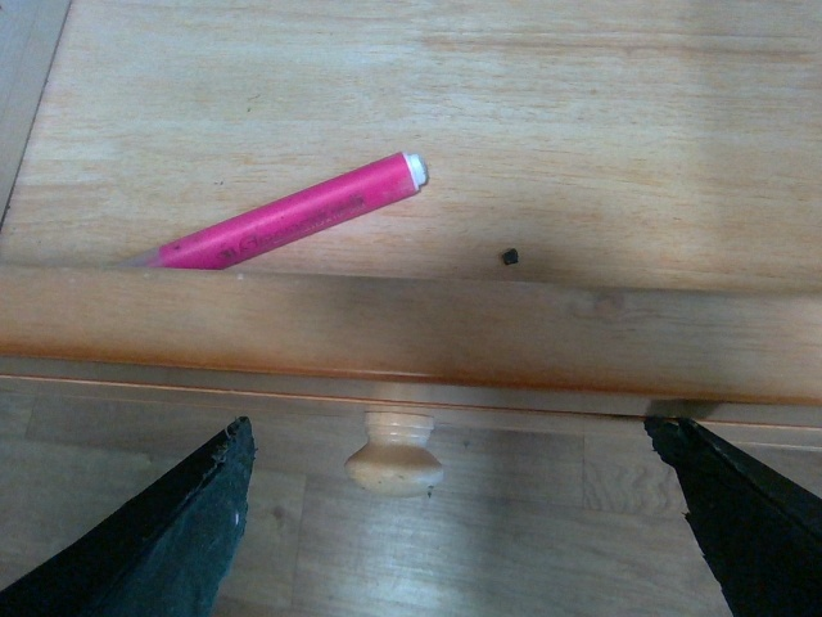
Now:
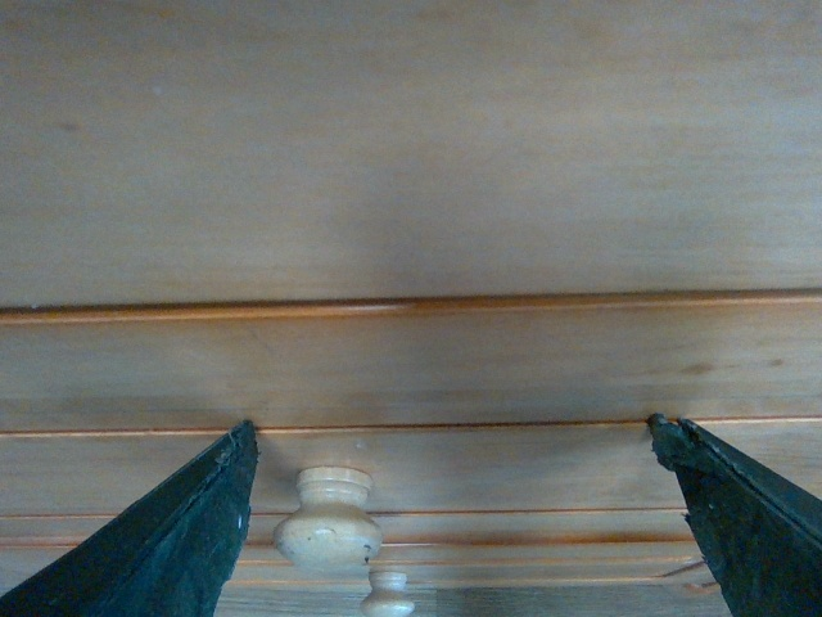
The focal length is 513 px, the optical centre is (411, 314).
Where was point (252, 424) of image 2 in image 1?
on the gripper
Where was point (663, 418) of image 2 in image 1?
on the gripper
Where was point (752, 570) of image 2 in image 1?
on the gripper
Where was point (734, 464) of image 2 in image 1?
on the gripper
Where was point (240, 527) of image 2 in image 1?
on the gripper
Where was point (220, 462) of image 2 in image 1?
on the gripper
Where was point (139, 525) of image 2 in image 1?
on the gripper
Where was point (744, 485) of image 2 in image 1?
on the gripper
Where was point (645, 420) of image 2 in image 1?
on the gripper
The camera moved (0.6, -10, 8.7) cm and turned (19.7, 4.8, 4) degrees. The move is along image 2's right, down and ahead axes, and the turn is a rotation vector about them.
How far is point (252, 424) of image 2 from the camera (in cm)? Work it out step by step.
In image 1: it moves with the camera, so can't triangulate
Depth ≈ 9.4 cm
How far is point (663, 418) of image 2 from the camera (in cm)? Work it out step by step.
In image 1: it moves with the camera, so can't triangulate
Depth ≈ 9.5 cm
